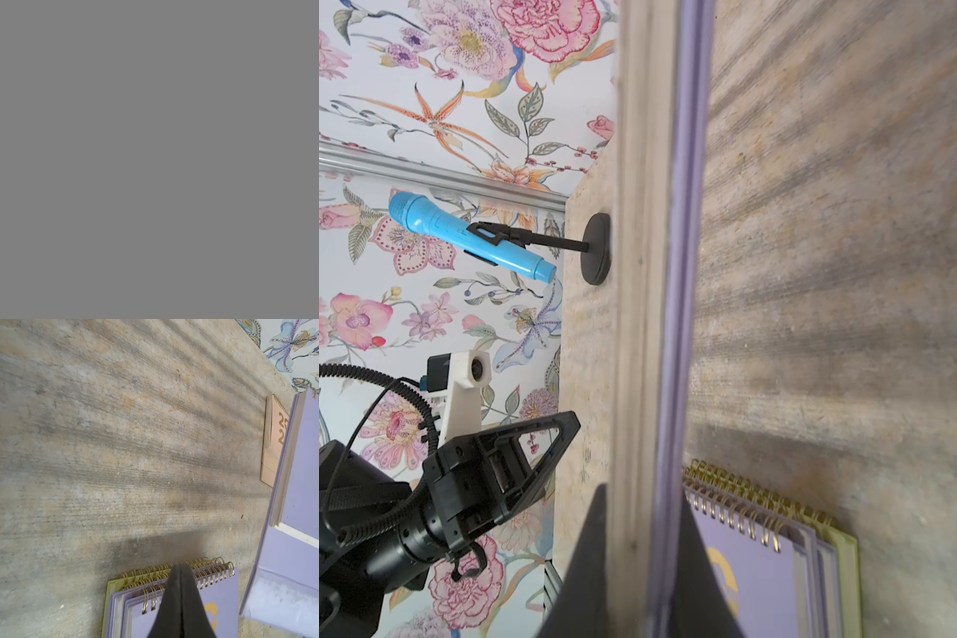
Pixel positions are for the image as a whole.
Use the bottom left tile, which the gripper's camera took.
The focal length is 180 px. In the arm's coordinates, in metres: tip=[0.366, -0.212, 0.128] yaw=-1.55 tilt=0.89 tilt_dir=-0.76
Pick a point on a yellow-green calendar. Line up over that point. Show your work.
Yellow-green calendar: pixel (106, 611)
Where the gripper would land: (107, 538)
Error right in the picture ≈ 0.000 m
Error up in the picture ≈ -0.063 m
Picture right, in the arm's axes = (cos(yaw), sin(yaw)) = (cos(-1.55), sin(-1.55)) = (0.021, -1.000)
Picture up, in the arm's axes = (-sin(yaw), cos(yaw)) = (1.000, 0.021)
Move = error right * picture right + error up * picture up = 0.000 * (0.021, -1.000) + (-0.063) * (1.000, 0.021) = (-0.063, -0.001) m
New position = tip + move = (0.366, -0.212) + (-0.063, -0.001) = (0.303, -0.213) m
Length of the move = sqrt((-0.063)^2 + (-0.001)^2) = 0.063 m
Already lined up (within 0.02 m)? 0.063 >= 0.02, so no
